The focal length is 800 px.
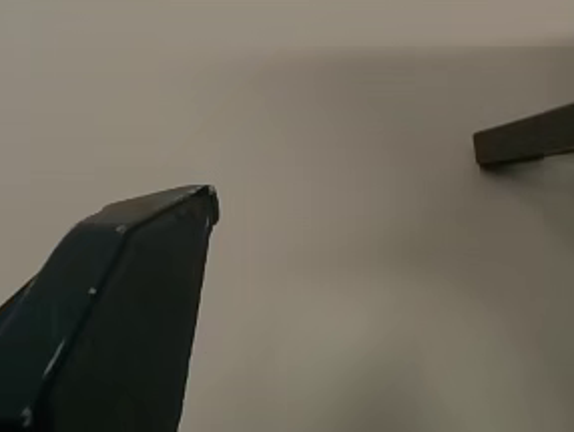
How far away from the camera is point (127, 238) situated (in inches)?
3.08

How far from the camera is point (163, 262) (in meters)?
0.086

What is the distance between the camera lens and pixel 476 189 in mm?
228

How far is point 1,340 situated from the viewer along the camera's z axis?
68 millimetres

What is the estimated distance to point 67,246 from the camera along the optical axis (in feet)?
0.255

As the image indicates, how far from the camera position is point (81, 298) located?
0.232 feet

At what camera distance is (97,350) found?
71 millimetres
